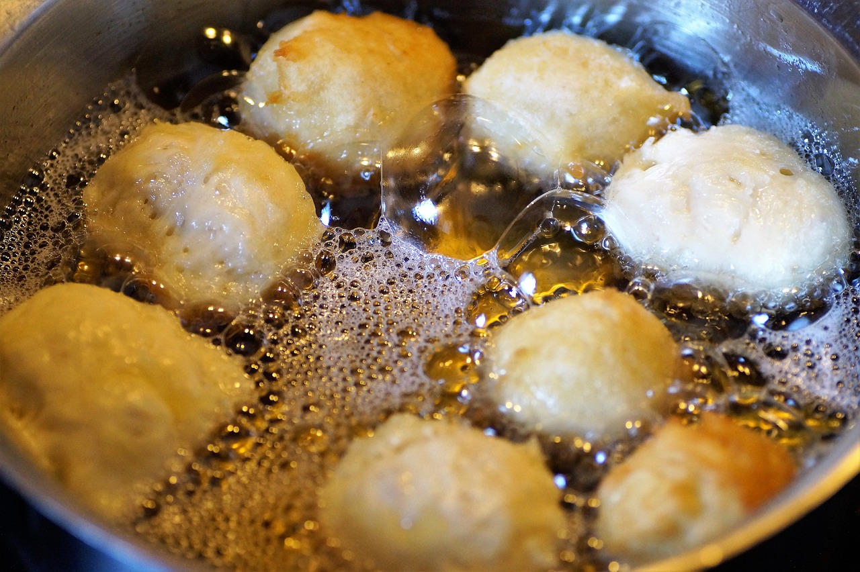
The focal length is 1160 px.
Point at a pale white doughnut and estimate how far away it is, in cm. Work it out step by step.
Pixel: (727, 211)
Edges: (609, 187), (850, 235)
Span in the image = √((850 - 609)² + (235 - 187)²) = 246 px
True span ≈ 5.6 cm
Distance = focal length · true span / span in the image = 1160 · 5.6 / 246 = 26.4 cm
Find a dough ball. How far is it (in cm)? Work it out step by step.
Pixel: (443, 500)
Edges: (326, 486), (564, 515)
Span in the image = √((564 - 326)² + (515 - 486)²) = 240 px
True span ≈ 4.5 cm
Distance = focal length · true span / span in the image = 1160 · 4.5 / 240 = 21.8 cm
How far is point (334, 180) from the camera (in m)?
0.288
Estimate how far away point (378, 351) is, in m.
0.257
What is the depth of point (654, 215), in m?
0.267
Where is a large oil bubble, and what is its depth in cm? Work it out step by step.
Pixel: (462, 176)
Edges: (392, 222), (532, 131)
Span in the image = √((532 - 392)² + (222 - 131)²) = 167 px
True span ≈ 4.1 cm
Distance = focal length · true span / span in the image = 1160 · 4.1 / 167 = 28.5 cm
